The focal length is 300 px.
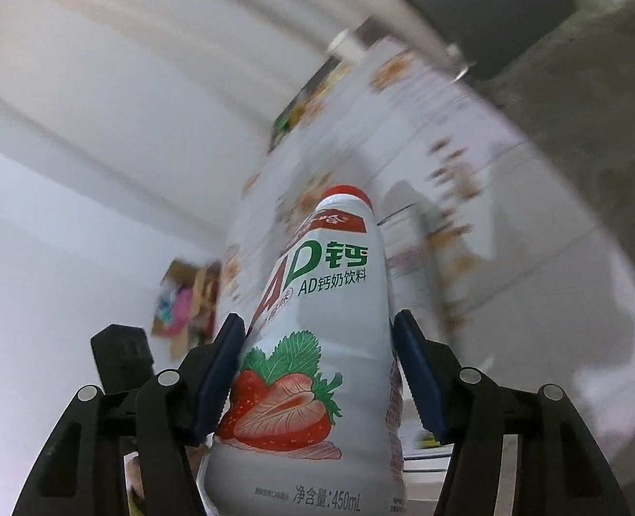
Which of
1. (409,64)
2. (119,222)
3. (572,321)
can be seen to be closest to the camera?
(572,321)

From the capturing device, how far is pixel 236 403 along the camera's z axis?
8.8cm

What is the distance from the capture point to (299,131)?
586 millimetres

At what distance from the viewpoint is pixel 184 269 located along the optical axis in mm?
1518

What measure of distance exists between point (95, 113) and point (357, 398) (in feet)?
4.574

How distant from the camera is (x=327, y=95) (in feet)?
1.772

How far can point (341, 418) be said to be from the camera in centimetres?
8.0

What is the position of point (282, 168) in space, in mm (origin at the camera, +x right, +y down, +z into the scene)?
(-71, -180, 582)

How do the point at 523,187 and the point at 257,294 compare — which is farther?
the point at 257,294

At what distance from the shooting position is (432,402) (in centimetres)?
7.4

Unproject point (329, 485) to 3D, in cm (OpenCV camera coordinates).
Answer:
(0.3, 6.5, 6.6)

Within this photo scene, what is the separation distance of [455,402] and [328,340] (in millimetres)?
45

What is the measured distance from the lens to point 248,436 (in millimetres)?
78

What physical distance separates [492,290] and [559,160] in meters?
0.644

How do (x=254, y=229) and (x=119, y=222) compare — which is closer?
(x=254, y=229)

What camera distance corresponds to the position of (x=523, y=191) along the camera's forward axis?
0.532ft

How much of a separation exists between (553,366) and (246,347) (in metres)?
0.154

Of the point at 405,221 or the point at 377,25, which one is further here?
the point at 377,25

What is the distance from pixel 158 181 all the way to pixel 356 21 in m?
1.062

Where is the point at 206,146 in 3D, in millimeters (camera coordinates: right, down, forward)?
(-455, -447, 1093)

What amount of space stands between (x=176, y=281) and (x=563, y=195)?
5.376ft

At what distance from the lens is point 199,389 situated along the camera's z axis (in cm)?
7.6

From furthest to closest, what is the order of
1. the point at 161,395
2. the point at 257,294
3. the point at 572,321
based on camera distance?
the point at 257,294, the point at 572,321, the point at 161,395
